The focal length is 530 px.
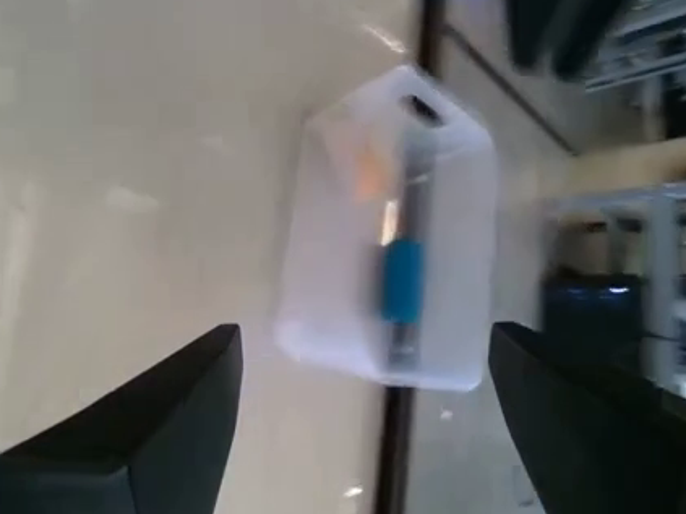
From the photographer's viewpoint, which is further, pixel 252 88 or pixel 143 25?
pixel 252 88

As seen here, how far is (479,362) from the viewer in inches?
15.22

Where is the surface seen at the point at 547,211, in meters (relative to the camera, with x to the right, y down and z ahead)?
(1.115, -0.248, 2.961)

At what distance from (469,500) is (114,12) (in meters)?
2.304

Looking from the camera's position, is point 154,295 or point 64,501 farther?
point 154,295

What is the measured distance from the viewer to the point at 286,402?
0.352 meters

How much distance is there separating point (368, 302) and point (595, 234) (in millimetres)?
3100

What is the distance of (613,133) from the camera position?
3.960 metres

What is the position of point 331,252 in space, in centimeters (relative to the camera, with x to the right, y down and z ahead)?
(-0.9, -0.4, 39.4)

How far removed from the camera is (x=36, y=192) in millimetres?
243

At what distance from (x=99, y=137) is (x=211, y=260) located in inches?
3.67

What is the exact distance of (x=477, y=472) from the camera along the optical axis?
2.236 metres

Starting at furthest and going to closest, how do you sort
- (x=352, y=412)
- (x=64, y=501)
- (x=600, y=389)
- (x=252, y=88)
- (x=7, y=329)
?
(x=352, y=412), (x=252, y=88), (x=7, y=329), (x=600, y=389), (x=64, y=501)

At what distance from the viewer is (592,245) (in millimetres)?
3144

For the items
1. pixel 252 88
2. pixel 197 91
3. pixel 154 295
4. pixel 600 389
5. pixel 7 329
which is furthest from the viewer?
pixel 252 88

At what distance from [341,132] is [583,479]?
306 mm

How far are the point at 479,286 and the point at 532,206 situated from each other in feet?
8.501

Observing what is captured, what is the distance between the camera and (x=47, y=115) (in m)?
0.250

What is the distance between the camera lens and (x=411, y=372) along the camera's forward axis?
381mm

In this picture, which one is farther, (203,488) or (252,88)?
(252,88)

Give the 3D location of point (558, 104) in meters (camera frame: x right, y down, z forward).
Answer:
(1.273, -0.903, 3.209)

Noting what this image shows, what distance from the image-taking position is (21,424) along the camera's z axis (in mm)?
231

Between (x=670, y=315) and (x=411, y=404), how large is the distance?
2.659 metres
